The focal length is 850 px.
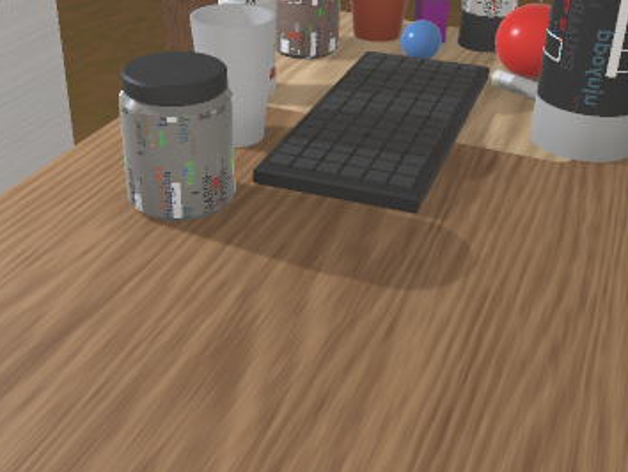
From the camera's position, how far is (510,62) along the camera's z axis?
0.849 metres

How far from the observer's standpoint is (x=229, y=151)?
0.601m

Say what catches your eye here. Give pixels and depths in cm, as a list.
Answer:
- block (433, 11): 94.3 cm
- cup (240, 59): 66.7 cm

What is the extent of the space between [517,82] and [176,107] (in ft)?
1.287

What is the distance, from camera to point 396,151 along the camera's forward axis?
676mm

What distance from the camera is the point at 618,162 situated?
0.706m

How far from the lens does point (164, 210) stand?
0.594 m

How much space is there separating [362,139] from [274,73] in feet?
0.490

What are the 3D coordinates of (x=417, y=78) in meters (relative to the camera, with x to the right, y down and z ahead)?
(0.099, -0.151, 0.814)

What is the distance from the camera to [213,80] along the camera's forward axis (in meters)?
0.565

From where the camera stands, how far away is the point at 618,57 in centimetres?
65.8

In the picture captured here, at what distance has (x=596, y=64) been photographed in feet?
2.178

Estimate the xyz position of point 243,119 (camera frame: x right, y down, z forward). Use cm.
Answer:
(-5.8, -9.7, 70.0)
